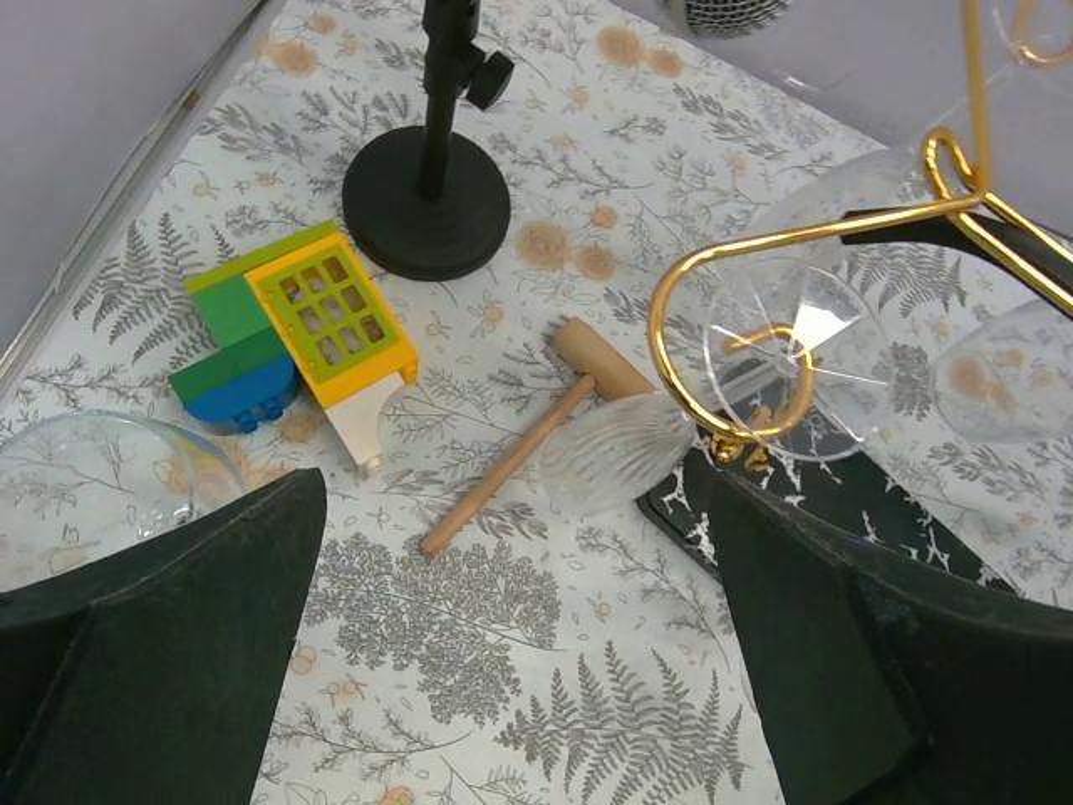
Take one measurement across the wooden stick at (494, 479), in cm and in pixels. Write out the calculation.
Actual span ≈ 15.3 cm
Edges: (425, 552), (592, 378)
Span in pixels = sqrt((592 - 425)^2 + (552 - 378)^2) = 241 px
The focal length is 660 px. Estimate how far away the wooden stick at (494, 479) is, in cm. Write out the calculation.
Depth = focal length * actual span / span in pixels = 660 * 15.3 / 241 = 41.9 cm
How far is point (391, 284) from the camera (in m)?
0.439
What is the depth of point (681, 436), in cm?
26.7
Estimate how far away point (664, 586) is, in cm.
42.5
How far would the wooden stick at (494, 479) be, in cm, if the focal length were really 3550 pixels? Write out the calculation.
Depth = focal length * actual span / span in pixels = 3550 * 15.3 / 241 = 225.4 cm
